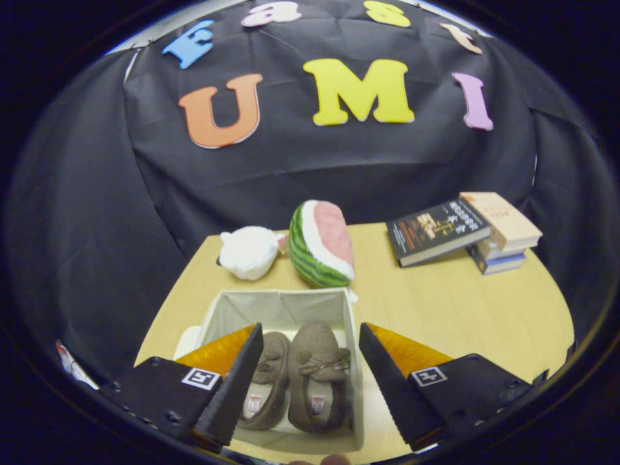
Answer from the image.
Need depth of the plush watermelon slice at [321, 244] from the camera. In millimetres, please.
414 mm
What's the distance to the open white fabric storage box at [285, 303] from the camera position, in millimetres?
273 mm
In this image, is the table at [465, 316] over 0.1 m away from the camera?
Yes
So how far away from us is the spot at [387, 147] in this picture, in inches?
24.3 in
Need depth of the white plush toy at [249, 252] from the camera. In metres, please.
0.468 m
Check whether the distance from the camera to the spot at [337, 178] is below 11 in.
No
